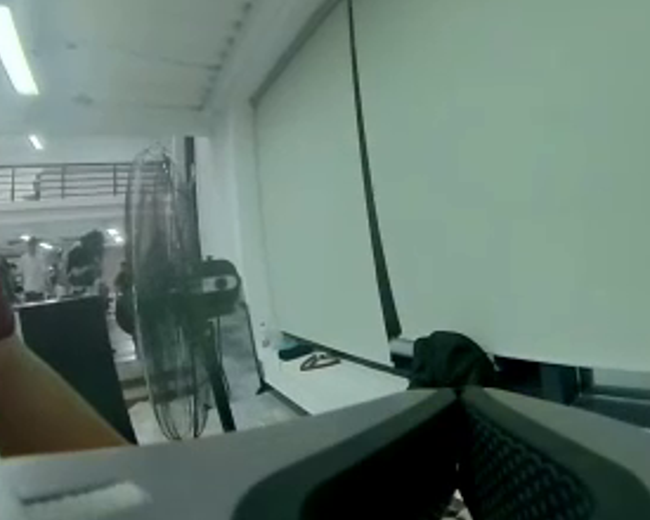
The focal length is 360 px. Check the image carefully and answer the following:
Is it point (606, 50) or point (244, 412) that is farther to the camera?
point (244, 412)

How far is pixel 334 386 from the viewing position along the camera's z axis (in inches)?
80.64

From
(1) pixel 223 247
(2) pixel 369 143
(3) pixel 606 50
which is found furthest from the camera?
(1) pixel 223 247

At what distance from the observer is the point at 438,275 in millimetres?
1355

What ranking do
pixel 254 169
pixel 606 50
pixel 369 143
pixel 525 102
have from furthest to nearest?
pixel 254 169, pixel 369 143, pixel 525 102, pixel 606 50

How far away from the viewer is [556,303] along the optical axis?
2.961 feet

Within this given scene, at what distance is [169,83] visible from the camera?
11.050 ft

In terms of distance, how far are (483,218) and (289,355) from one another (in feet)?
6.495

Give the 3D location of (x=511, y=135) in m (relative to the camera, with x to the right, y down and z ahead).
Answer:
(0.559, -0.385, 0.947)

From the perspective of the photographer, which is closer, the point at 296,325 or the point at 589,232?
the point at 589,232

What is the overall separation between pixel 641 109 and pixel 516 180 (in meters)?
0.436

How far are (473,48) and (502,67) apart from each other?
0.157 m

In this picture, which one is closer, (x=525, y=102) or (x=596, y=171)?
(x=596, y=171)

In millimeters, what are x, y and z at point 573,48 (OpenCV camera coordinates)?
(644, -588, 702)

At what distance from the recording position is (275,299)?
3.188m

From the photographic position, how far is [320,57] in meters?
2.022

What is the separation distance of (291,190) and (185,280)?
5.565 ft

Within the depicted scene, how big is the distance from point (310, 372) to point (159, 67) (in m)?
2.850

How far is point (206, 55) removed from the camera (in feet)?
9.641

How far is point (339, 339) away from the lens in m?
2.224

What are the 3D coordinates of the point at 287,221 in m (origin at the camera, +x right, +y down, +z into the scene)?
(-0.278, -0.279, 2.691)

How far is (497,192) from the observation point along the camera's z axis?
1032 millimetres

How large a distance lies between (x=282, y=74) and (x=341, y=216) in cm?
137.3
